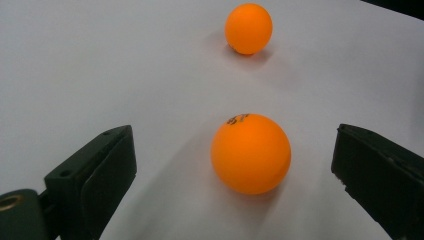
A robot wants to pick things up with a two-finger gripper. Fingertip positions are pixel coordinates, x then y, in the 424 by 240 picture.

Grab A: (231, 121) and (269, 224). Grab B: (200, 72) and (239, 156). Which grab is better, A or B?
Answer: A

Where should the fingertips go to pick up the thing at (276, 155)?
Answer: [[194, 142], [298, 193]]

